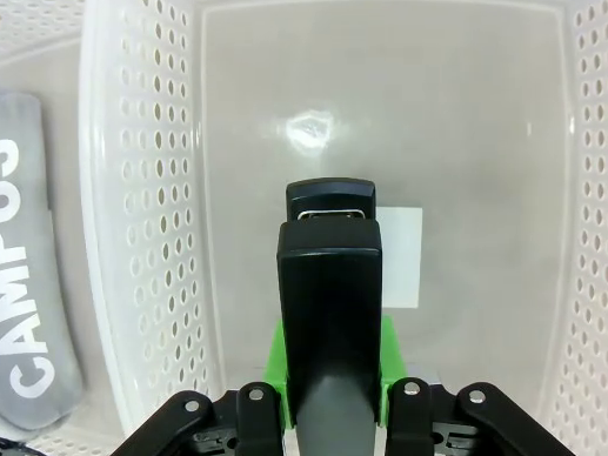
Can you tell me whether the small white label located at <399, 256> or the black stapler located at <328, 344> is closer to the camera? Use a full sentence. Looking at the small white label located at <399, 256> and the black stapler located at <328, 344>, what sits nearer the lens is the black stapler.
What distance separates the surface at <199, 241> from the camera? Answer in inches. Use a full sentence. Along the camera's viewing axis, the surface at <199, 241> is 8.3in out.
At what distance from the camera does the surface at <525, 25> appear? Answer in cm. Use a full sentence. In camera coordinates, the surface at <525, 25> has a depth of 17.4cm.
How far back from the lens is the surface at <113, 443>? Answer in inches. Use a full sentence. The surface at <113, 443> is at a depth of 9.7in.
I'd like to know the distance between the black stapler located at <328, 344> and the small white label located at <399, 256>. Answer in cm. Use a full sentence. The distance of the black stapler located at <328, 344> from the small white label located at <399, 256> is about 10.3cm.
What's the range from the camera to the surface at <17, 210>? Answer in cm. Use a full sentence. The distance from the camera to the surface at <17, 210> is 20.2cm.
